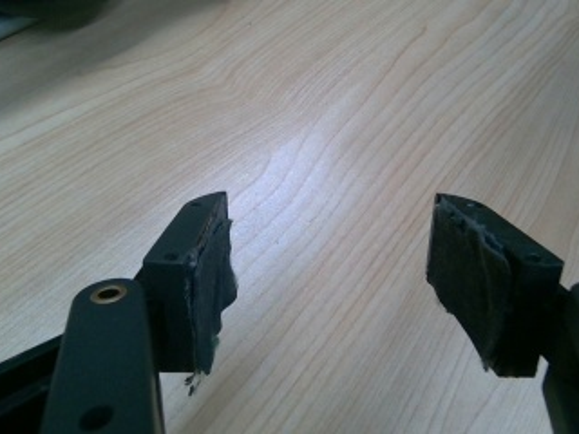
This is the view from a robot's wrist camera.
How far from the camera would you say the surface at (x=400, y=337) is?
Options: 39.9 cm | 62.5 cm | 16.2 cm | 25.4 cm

16.2 cm

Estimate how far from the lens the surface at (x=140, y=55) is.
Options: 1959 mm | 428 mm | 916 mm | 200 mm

200 mm

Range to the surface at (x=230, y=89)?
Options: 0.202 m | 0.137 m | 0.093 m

0.202 m

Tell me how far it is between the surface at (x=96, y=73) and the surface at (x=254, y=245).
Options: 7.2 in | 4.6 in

4.6 in

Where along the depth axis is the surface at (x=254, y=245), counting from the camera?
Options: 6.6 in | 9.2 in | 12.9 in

6.6 in

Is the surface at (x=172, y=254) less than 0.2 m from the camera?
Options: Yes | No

Yes

